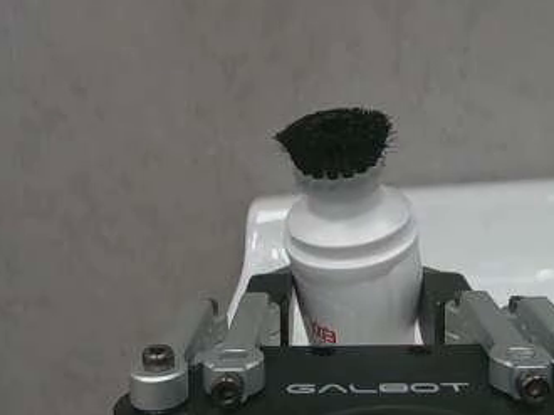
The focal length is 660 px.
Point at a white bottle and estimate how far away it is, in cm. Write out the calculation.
Pixel: (350, 227)
Opposite edges: (291, 265), (416, 251)
Size in the image = sqrt((416 - 291)**2 + (265 - 251)**2) = 126 px
Physical size ~ 3.7 cm
Distance = focal length * physical size / size in the image = 660 * 3.7 / 126 = 19.4 cm
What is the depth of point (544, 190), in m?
0.416
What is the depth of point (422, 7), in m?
0.401
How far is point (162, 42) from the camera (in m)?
0.426
